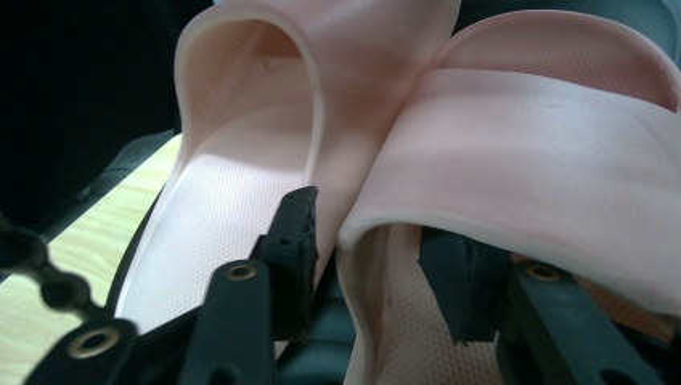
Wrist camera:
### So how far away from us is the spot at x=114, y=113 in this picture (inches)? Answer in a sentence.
From the look of it, the spot at x=114, y=113 is 51.8 inches from the camera.

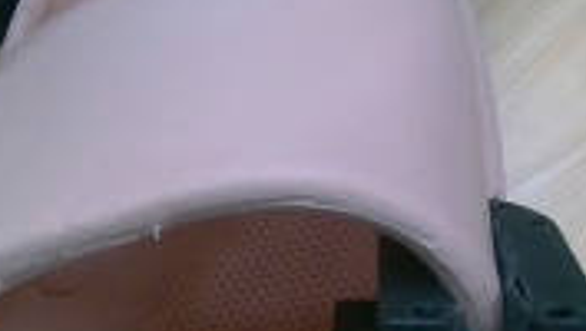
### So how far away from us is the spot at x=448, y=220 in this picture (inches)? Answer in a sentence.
From the look of it, the spot at x=448, y=220 is 3.3 inches from the camera.

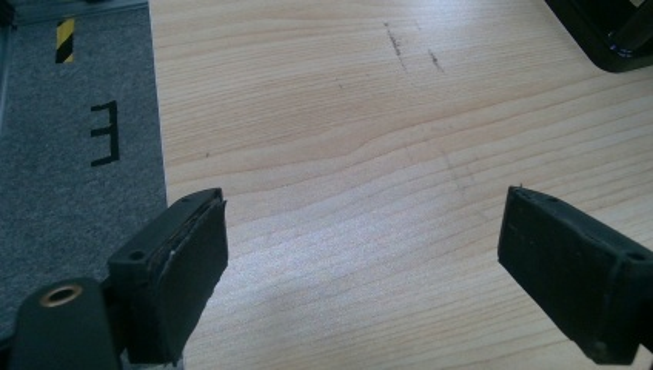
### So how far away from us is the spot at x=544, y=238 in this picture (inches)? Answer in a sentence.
From the look of it, the spot at x=544, y=238 is 3.2 inches from the camera.

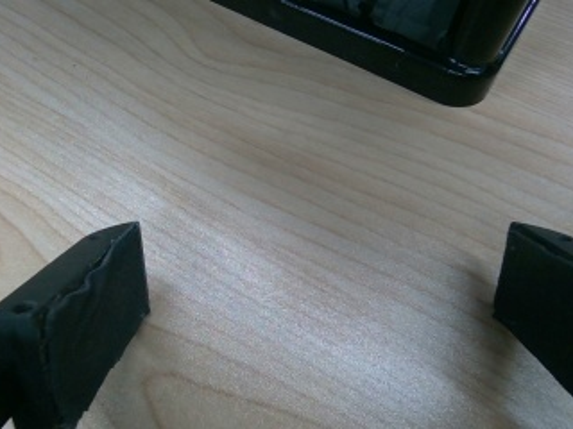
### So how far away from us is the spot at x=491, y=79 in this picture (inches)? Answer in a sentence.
From the look of it, the spot at x=491, y=79 is 4.9 inches from the camera.

